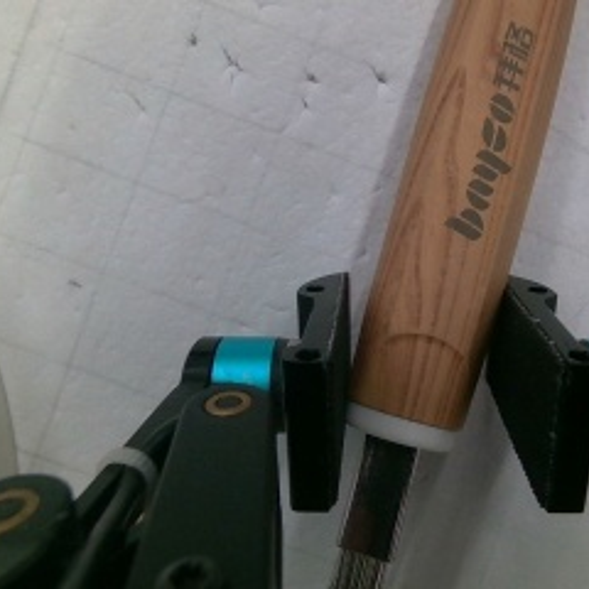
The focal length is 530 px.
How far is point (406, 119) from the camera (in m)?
0.110
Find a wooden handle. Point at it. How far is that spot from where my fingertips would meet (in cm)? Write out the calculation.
Where the fingertips would meet: pixel (416, 329), depth ≈ 11.4 cm
Wooden handle: pixel (469, 173), depth ≈ 7.9 cm
Forward = object depth − fingertip depth = 7.9 − 11.4 = -3.5 cm
Right of the fingertips ≈ 0.5 cm
Down from the fingertips ≈ -2.6 cm
Distance = √(forward² + right² + down²) = √((-3.5)² + 0.5² + (-2.6)²) = 4.4 cm
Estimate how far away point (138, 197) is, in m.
0.108
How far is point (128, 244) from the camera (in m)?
0.108
